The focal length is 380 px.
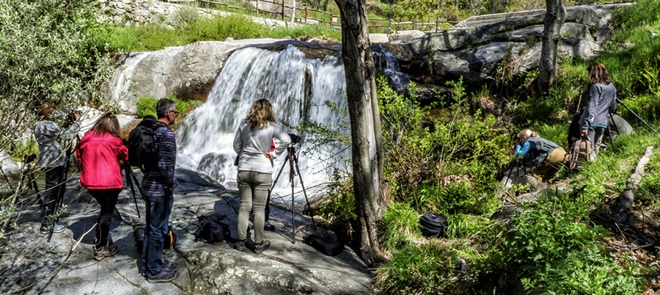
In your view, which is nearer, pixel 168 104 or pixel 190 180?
pixel 168 104

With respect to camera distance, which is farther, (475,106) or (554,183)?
(475,106)

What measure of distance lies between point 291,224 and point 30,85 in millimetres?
3901

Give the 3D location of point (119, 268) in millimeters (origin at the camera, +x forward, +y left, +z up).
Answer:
(4242, 2365, -1353)

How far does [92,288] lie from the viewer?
3.88 metres

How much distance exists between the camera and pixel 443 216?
6109 millimetres

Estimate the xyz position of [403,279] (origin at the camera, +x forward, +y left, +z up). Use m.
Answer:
(4.10, -0.80, -1.44)

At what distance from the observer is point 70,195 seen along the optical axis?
296 inches

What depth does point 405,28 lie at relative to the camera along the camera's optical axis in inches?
1229

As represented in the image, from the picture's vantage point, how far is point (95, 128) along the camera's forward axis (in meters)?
4.34

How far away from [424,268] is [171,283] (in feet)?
8.87

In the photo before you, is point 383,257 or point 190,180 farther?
point 190,180

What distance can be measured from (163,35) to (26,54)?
1521 centimetres

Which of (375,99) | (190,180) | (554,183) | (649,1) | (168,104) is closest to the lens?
(168,104)

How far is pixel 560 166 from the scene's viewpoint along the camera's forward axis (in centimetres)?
657

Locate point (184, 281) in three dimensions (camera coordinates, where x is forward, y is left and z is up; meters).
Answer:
(3.99, 1.54, -1.41)

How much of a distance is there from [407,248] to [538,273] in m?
2.00

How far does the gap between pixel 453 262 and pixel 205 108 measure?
11.3 metres

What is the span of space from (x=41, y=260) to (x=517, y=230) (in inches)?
202

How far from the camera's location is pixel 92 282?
397 centimetres

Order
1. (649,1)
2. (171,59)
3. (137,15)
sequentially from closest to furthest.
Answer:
(649,1)
(171,59)
(137,15)

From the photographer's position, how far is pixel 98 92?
443 cm

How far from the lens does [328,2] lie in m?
44.5
